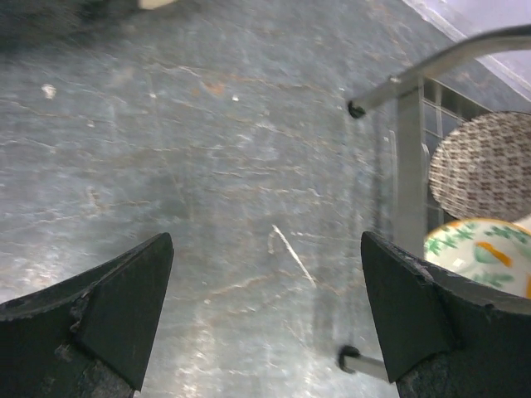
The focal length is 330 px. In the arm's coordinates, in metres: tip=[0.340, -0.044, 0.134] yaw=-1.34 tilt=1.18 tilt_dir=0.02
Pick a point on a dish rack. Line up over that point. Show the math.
Dish rack: at (419, 211)
Going straight down, the gripper lands at: (196, 257)
Offset right in the image ≈ 0.177 m
Offset up in the image ≈ 0.040 m
Image right, in the arm's axes = (cos(yaw), sin(yaw)) = (cos(-1.34), sin(-1.34)) = (0.229, -0.973)
Image up, in the arm's axes = (-sin(yaw), cos(yaw)) = (0.973, 0.229)
Move = offset right × image right + offset up × image up = 0.177 × (0.229, -0.973) + 0.040 × (0.973, 0.229) = (0.079, -0.163) m
Target = tip + move = (0.340, -0.044) + (0.079, -0.163) = (0.419, -0.207) m
Distance to move = √(0.079² + (-0.163)²) = 0.181 m
Lined up to begin with (within 0.02 m)? 0.181 ≥ 0.02, so no
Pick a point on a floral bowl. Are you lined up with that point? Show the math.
Floral bowl: at (487, 250)
Going straight down, the gripper lands at: (196, 257)
Offset right in the image ≈ 0.247 m
Offset up in the image ≈ 0.007 m
Image right, in the arm's axes = (cos(yaw), sin(yaw)) = (cos(-1.34), sin(-1.34)) = (0.229, -0.973)
Image up, in the arm's axes = (-sin(yaw), cos(yaw)) = (0.973, 0.229)
Move = offset right × image right + offset up × image up = 0.247 × (0.229, -0.973) + 0.007 × (0.973, 0.229) = (0.063, -0.239) m
Target = tip + move = (0.340, -0.044) + (0.063, -0.239) = (0.403, -0.283) m
Distance to move = √(0.063² + (-0.239)²) = 0.247 m
Lined up (within 0.02 m)? 0.247 ≥ 0.02, so no
